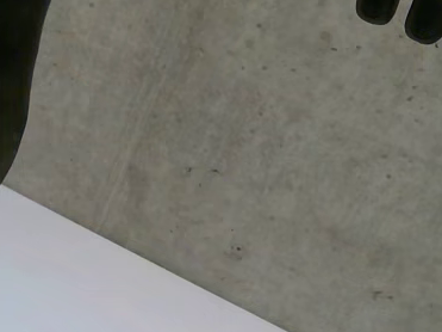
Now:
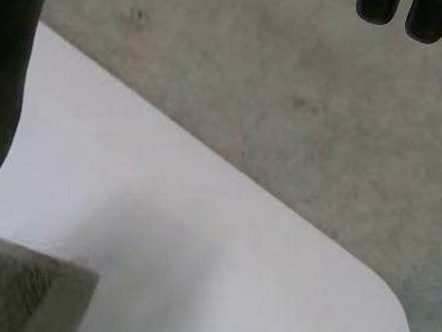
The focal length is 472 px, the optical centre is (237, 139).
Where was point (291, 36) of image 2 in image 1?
[358, 244]
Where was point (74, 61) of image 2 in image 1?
[196, 297]
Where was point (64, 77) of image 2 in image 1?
[196, 315]
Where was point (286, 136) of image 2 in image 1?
[373, 323]
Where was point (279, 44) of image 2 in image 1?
[350, 252]
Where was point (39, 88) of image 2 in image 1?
out of view
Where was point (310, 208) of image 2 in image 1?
out of view
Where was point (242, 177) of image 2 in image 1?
out of view
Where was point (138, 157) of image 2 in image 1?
out of view
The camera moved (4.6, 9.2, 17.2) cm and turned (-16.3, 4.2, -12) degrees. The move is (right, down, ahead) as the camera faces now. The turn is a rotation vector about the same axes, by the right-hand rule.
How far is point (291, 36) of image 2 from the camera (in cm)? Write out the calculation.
In image 1: (358, 244)
Lens distortion: small
Without the rotation = (358, 244) rotated by (16.3, -4.2, 12) degrees = (309, 127)
Shift in y = 127 - 36 = 91 px
Pixels from centre = 127 - 139 = -12 px
Depth = (focal length * move down - pixels from centre * move ahead) / shift = (472 * 9.2 - (-12) * 17.2) / 91 = (4342.4 - (-206.4)) / 91 = 4548.8 / 91 = 50.0 cm
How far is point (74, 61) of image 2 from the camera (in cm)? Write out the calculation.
In image 1: (196, 297)
Lens distortion: small
Without the rotation = (196, 297) rotated by (16.3, -4.2, 12) degrees = (147, 144)
Shift in y = 144 - 61 = 83 px
Pixels from centre = 144 - 139 = 5 px
Depth = (focal length * move down - pixels from centre * move ahead) / shift = (472 * 9.2 - 5 * 17.2) / 83 = (4342.4 - 86) / 83 = 4256.4 / 83 = 51.3 cm
